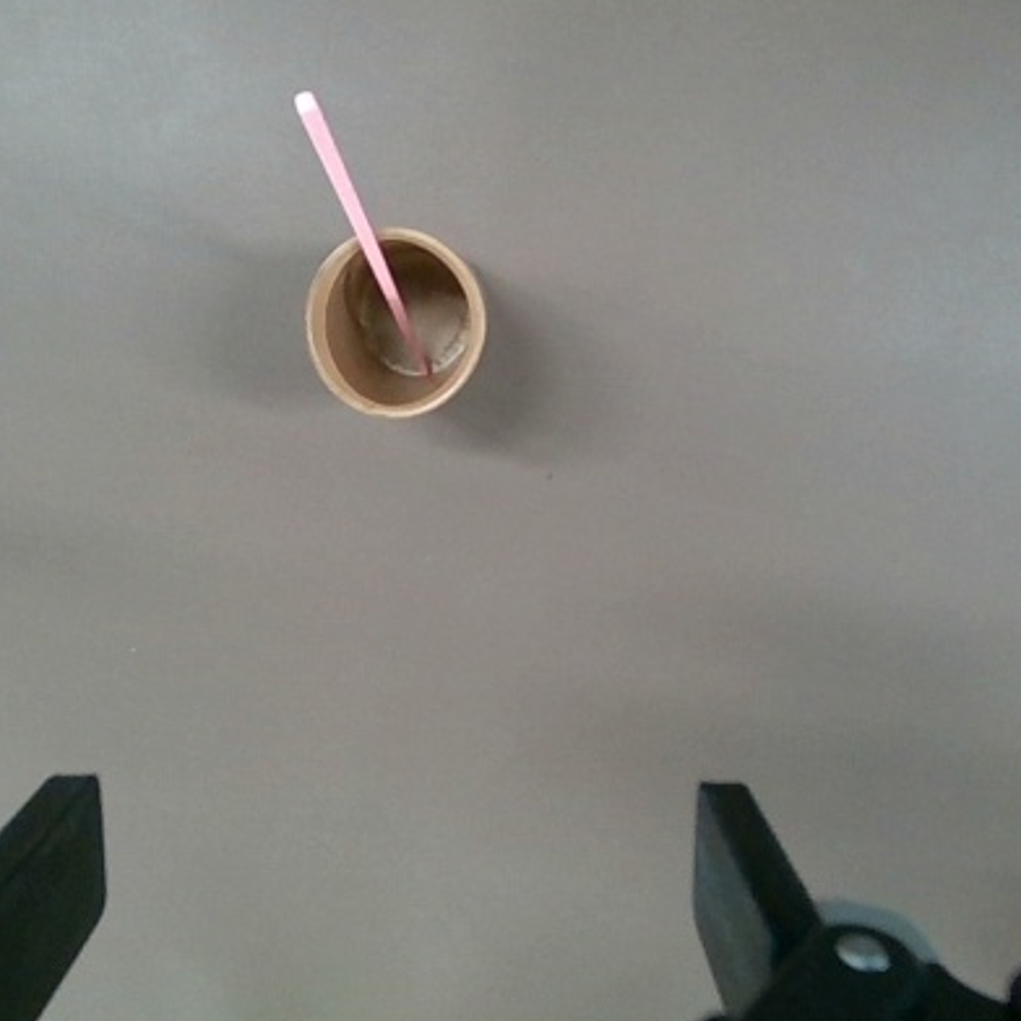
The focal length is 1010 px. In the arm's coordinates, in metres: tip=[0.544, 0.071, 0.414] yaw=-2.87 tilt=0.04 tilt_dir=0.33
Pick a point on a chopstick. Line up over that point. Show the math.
Chopstick: pixel (355, 207)
Where the gripper would land: (479, 455)
Error right in the picture: about -0.045 m
Error up in the picture: about 0.125 m
Picture right, in the arm's axes = (cos(yaw), sin(yaw)) = (cos(-2.87), sin(-2.87)) = (-0.963, -0.268)
Picture up, in the arm's axes = (-sin(yaw), cos(yaw)) = (0.268, -0.963)
Move = error right * picture right + error up * picture up = -0.045 * (-0.963, -0.268) + 0.125 * (0.268, -0.963) = (0.077, -0.108) m
Goal = tip + move = (0.544, 0.071) + (0.077, -0.108) = (0.621, -0.037) m
Distance to move = sqrt(0.077^2 + (-0.108)^2) = 0.133 m
Lined up already (within 0.02 m)? 0.133 >= 0.02, so no
